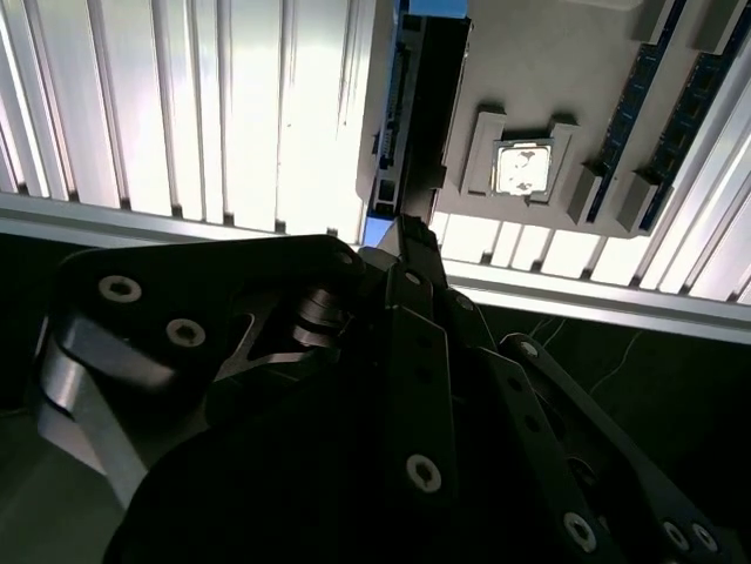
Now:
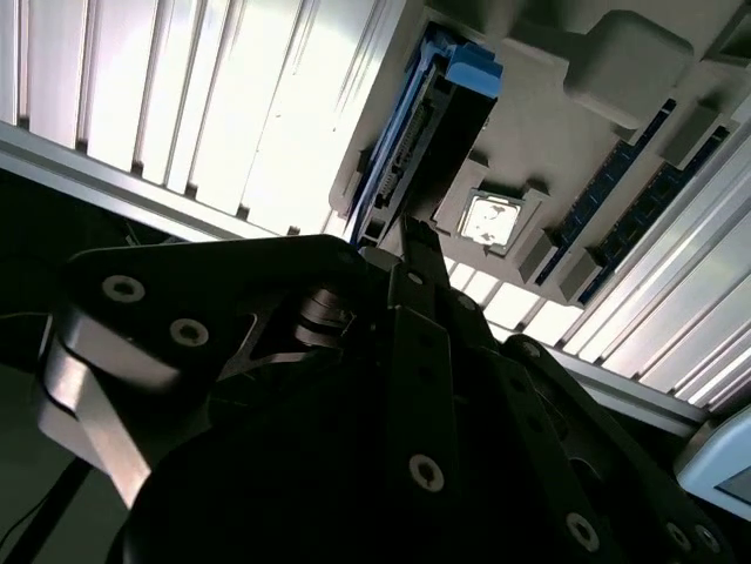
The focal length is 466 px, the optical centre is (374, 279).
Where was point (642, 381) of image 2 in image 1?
[741, 301]
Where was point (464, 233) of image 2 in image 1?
[498, 189]
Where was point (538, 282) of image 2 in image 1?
[590, 220]
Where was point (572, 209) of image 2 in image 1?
[607, 134]
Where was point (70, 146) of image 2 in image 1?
[116, 206]
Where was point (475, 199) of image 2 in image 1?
[501, 150]
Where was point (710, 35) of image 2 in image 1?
out of view
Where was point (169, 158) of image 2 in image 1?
[202, 193]
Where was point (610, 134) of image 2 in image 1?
[628, 41]
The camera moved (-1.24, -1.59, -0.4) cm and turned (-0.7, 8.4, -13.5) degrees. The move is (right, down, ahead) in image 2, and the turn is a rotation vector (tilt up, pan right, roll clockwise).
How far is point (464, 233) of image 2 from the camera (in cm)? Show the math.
Match in image 1: (498, 189)
Lens distortion: small
Without the rotation = (498, 189) rotated by (0.7, -8.4, 13.5) degrees = (445, 209)
Parallax in y = 209 - 233 = -24 px
Pixels from centre = 209 - 279 = -70 px
Depth = (focal length * move down - pixels from centre * move ahead) / parallax = (466 * (-1.59) - (-70) * (-0.4)) / (-24) = (-740.94 - 28) / (-24) = -768.94 / (-24) = 32.0 cm
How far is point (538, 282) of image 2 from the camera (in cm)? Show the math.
Match in image 1: (590, 220)
Lens distortion: small
Without the rotation = (590, 220) rotated by (0.7, -8.4, 13.5) degrees = (520, 259)
Parallax in y = 259 - 282 = -23 px
Pixels from centre = 259 - 279 = -20 px
Depth = (focal length * move down - pixels from centre * move ahead) / parallax = (466 * (-1.59) - (-20) * (-0.4)) / (-23) = (-740.94 - 8) / (-23) = -748.94 / (-23) = 32.6 cm
